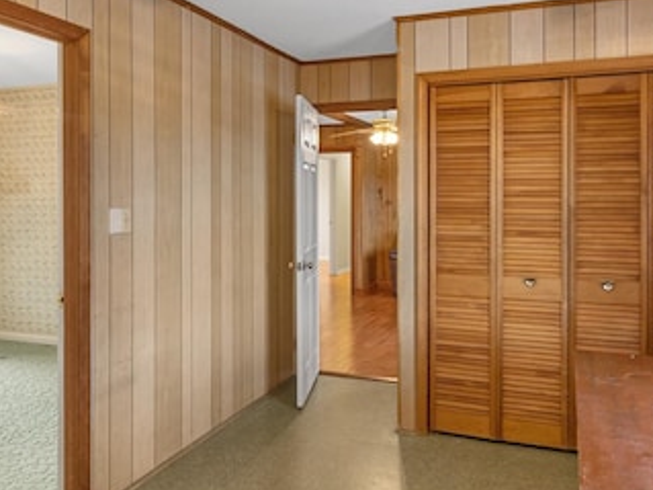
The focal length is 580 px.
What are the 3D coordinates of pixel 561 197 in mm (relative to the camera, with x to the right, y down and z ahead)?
(1273, -266, 3111)

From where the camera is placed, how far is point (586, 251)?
10.2 ft

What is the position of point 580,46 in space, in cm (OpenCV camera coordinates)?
(135, -107, 299)

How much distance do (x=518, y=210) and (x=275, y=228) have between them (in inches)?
71.0

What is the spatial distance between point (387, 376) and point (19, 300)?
11.9 feet

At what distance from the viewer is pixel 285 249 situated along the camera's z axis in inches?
175

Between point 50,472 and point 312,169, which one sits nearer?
point 50,472

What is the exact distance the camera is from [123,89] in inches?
103

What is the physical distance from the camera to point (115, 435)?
270 centimetres

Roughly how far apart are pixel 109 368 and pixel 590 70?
2.81m

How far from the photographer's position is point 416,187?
334 centimetres

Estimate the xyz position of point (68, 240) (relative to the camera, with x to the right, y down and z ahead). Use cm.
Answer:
(-109, -3, 244)

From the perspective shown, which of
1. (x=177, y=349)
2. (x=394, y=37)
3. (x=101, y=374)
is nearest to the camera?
(x=101, y=374)

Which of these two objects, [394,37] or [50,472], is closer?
[50,472]

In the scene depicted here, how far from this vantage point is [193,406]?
3.30 m

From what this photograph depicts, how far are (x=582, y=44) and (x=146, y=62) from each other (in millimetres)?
2267

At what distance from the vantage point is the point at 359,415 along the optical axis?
3799mm

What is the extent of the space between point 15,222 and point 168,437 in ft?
11.7

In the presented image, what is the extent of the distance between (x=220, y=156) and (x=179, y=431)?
5.13 ft

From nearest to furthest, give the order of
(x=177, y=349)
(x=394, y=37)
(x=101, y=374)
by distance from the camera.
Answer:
1. (x=101, y=374)
2. (x=177, y=349)
3. (x=394, y=37)

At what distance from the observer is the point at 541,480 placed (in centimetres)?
293

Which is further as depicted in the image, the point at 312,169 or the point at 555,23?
the point at 312,169

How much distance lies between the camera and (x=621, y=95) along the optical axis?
2.97m
